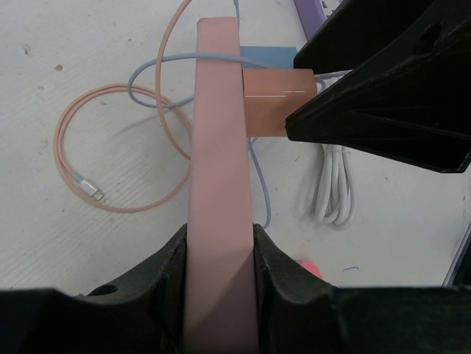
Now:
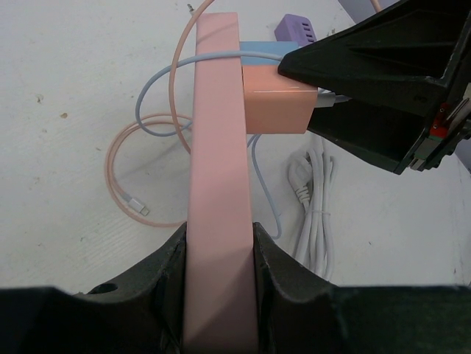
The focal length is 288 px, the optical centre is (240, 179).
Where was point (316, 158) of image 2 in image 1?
hidden
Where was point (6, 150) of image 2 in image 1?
[5, 113]
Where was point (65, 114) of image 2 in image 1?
[60, 66]
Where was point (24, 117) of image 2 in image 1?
[15, 73]
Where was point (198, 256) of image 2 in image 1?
moved
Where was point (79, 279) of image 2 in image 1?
[110, 240]
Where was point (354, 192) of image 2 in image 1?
hidden
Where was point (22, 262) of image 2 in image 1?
[50, 229]
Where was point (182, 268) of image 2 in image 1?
on the gripper
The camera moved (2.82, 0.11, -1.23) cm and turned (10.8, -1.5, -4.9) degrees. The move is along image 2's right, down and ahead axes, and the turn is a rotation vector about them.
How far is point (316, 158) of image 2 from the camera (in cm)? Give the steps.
Same point in image 1: hidden, so can't triangulate
Depth by eye: about 34.6 cm
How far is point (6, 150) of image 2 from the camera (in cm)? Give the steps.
Same point in image 1: (5, 113)
Lens distortion: small
Corrected for the turn = (5, 113) rotated by (-10.8, 1.5, 4.9) degrees = (28, 151)
Shift in x = 28 - 6 = 22 px
Pixels from centre = 28 - 240 = -212 px
Depth = (focal length * move right - pixels from centre * move ahead) / shift = (288 * 2.82 - (-212) * (-1.23)) / 22 = (812.16 - 260.76) / 22 = 551.4 / 22 = 25.1 cm
